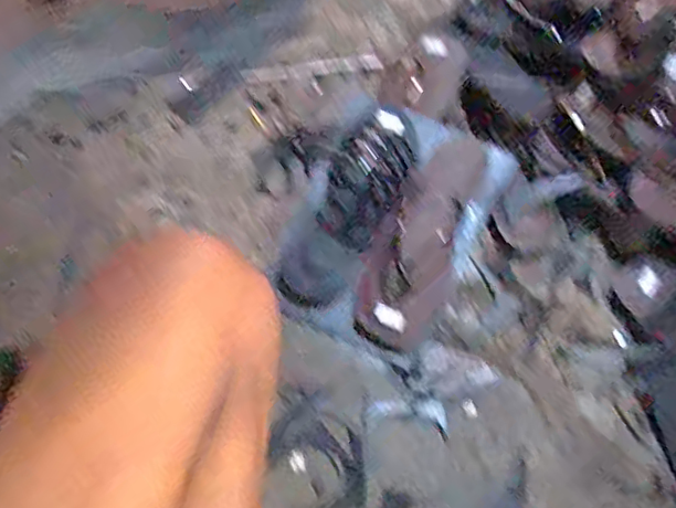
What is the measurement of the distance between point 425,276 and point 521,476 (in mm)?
199

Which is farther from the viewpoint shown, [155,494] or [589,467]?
[589,467]

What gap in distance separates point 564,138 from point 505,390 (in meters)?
0.287

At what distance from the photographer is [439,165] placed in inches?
26.23

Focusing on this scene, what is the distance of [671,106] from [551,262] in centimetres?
19.8

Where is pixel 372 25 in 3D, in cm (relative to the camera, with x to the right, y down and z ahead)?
(4.6, -30.0, 83.4)

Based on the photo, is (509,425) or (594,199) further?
(594,199)

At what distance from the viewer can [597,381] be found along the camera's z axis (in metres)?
0.600

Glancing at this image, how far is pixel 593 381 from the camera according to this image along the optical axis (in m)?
0.600

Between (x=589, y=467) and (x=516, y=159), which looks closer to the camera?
(x=589, y=467)

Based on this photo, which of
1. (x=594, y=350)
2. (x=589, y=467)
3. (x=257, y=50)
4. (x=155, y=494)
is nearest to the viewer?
(x=155, y=494)

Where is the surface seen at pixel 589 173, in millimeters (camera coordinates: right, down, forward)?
(269, -86, 677)

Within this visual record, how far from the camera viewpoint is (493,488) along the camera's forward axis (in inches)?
21.68

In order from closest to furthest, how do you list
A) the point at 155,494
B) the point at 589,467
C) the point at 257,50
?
1. the point at 155,494
2. the point at 589,467
3. the point at 257,50

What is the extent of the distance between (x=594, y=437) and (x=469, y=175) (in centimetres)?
28.4

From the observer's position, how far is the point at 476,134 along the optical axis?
69.1 centimetres

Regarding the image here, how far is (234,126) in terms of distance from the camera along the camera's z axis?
0.716m

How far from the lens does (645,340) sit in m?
0.631

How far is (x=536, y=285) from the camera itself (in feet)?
2.156

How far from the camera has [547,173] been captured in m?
0.683

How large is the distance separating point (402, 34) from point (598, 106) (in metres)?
0.274

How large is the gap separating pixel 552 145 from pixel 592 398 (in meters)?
0.273

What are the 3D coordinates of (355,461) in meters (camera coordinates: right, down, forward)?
(0.015, 0.185, 0.565)
